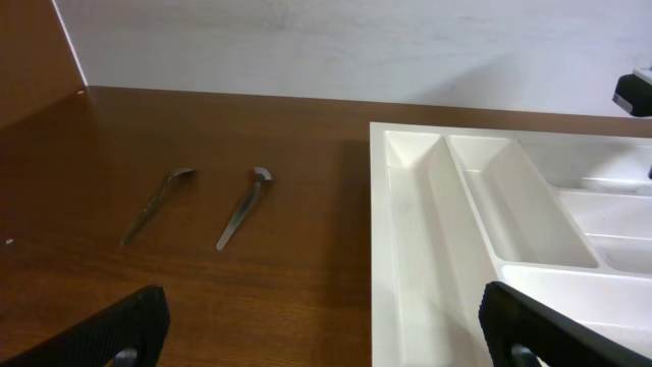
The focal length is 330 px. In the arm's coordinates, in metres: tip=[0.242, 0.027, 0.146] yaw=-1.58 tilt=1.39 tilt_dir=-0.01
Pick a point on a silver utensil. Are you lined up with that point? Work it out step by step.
Silver utensil: pixel (263, 176)
Going straight down, the gripper lands: below the picture
Error right in the picture ≈ -0.078 m
Error up in the picture ≈ 0.280 m
Picture right, in the arm's axes = (cos(yaw), sin(yaw)) = (cos(-1.58), sin(-1.58)) = (-0.009, -1.000)
Picture up, in the arm's axes = (-sin(yaw), cos(yaw)) = (1.000, -0.009)
Move = error right × picture right + error up × picture up = -0.078 × (-0.009, -1.000) + 0.280 × (1.000, -0.009) = (0.281, 0.075) m
New position = tip + move = (0.242, 0.027) + (0.281, 0.075) = (0.523, 0.102) m
Length of the move = √(0.281² + 0.075²) = 0.291 m
Lined up (within 0.02 m)? 0.291 ≥ 0.02, so no
